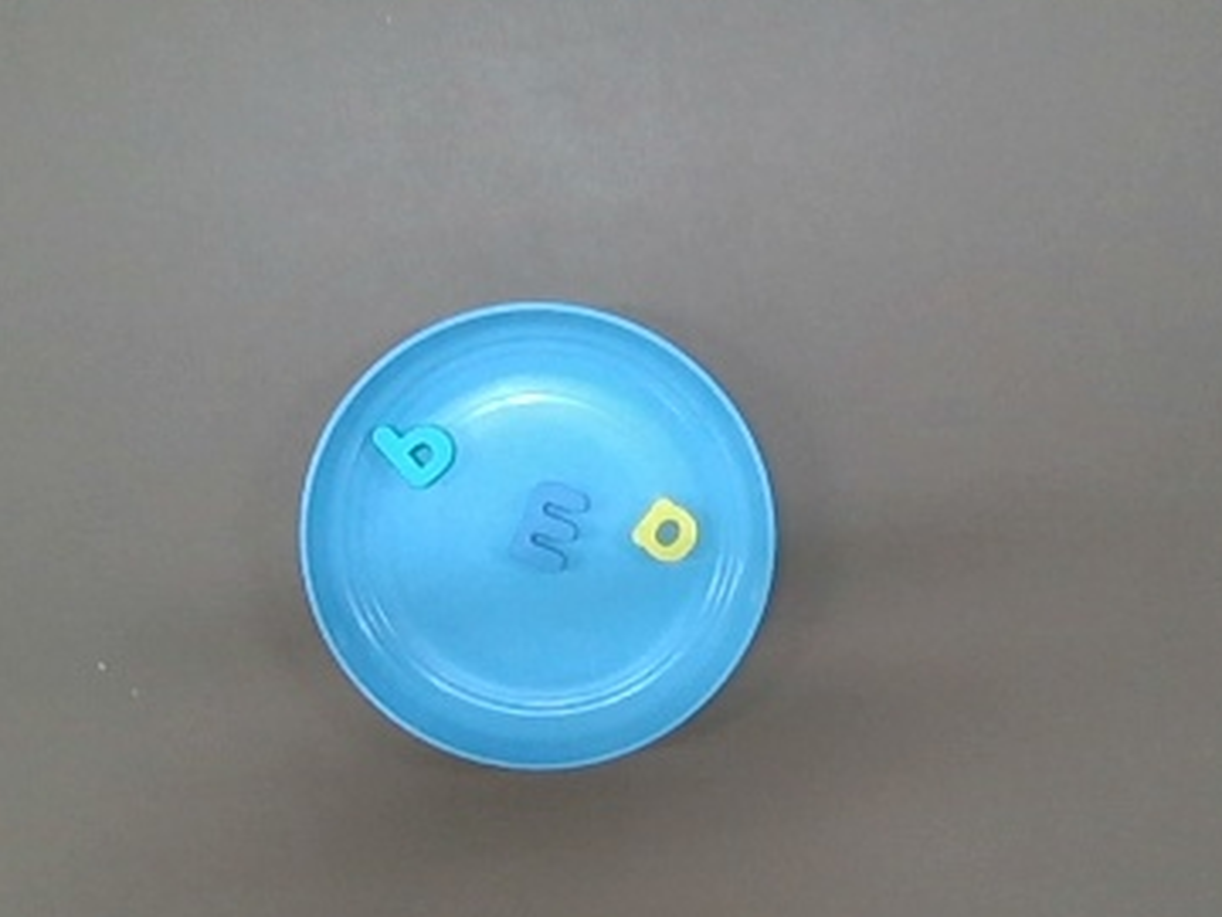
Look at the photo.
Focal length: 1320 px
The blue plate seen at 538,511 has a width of 19.6 cm.
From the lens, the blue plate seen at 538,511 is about 56.3 cm away.
